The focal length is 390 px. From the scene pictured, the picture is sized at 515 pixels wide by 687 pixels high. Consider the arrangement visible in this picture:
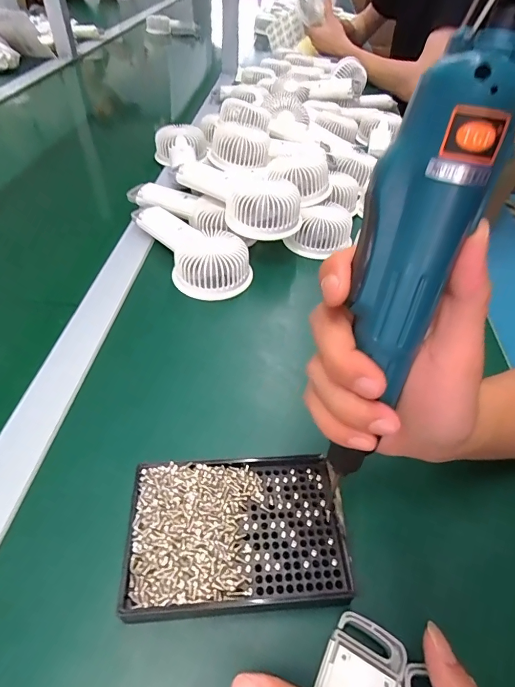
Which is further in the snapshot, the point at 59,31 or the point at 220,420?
the point at 59,31

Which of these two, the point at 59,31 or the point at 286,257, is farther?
the point at 59,31

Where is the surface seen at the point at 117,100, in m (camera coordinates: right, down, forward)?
(-0.687, -1.193, 1.900)

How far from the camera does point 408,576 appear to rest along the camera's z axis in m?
0.311

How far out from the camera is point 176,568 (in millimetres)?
229

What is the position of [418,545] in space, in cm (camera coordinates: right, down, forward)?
(13.2, 16.6, 32.0)

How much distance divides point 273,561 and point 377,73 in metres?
1.057

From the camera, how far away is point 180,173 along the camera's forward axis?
477 mm

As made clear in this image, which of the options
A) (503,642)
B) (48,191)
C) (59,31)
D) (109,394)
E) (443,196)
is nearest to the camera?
(443,196)

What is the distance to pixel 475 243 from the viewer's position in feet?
0.526

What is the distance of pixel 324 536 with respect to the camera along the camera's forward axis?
0.254 metres

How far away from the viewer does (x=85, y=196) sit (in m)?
1.225

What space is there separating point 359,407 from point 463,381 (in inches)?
1.93

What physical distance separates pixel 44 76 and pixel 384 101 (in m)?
0.828

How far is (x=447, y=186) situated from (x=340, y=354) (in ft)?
0.265

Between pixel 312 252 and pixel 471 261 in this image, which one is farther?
pixel 312 252

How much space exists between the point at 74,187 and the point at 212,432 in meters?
1.058

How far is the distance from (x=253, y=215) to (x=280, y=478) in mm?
281

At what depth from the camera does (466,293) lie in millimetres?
168

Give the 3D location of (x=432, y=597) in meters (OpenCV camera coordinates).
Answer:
(0.136, 0.197, 0.301)

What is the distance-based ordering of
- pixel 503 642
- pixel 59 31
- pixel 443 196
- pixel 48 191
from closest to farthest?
pixel 443 196, pixel 503 642, pixel 59 31, pixel 48 191

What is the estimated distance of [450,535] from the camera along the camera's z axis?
31.5 cm

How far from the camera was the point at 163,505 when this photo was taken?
25.0 centimetres
